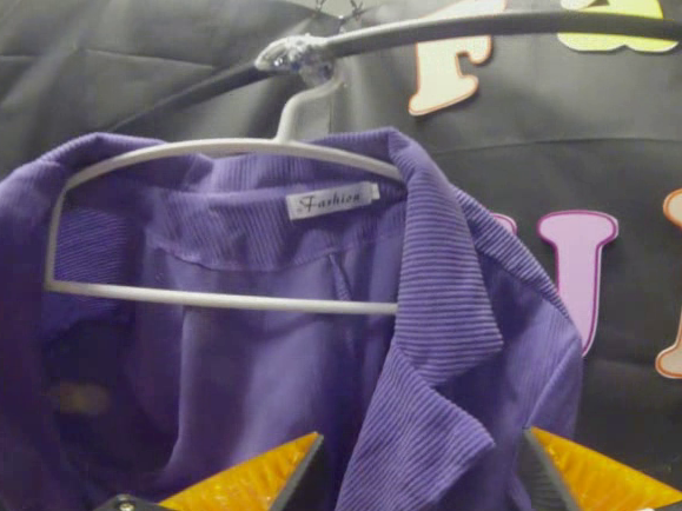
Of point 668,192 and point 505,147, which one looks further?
point 505,147

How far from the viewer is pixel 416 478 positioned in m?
0.14

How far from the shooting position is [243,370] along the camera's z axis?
0.19 m

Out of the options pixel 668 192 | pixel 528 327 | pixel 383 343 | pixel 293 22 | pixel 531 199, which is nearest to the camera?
pixel 383 343

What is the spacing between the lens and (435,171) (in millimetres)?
191

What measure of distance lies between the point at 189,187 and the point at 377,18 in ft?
3.57

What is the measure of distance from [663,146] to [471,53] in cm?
46.0

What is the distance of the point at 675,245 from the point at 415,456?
0.47 m

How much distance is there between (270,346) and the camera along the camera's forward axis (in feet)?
0.61

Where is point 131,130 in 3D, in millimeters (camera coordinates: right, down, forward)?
(-218, -144, 320)

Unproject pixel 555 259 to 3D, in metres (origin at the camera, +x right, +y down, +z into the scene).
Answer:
(0.317, 0.003, 0.495)

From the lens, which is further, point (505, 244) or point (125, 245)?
point (505, 244)

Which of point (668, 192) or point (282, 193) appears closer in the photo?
point (282, 193)

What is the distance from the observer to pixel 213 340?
188 mm

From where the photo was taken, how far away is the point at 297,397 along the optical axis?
174 millimetres

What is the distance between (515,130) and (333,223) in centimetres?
51.0

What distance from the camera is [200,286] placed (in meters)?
0.19

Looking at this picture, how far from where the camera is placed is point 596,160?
0.45 metres

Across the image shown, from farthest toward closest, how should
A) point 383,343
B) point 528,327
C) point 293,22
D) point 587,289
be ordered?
point 293,22
point 587,289
point 528,327
point 383,343

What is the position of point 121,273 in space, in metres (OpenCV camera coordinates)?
(-0.129, 0.009, 0.193)

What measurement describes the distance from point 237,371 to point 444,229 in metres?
0.14

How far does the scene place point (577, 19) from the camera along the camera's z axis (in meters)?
0.13

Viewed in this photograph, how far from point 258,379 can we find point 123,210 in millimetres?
131
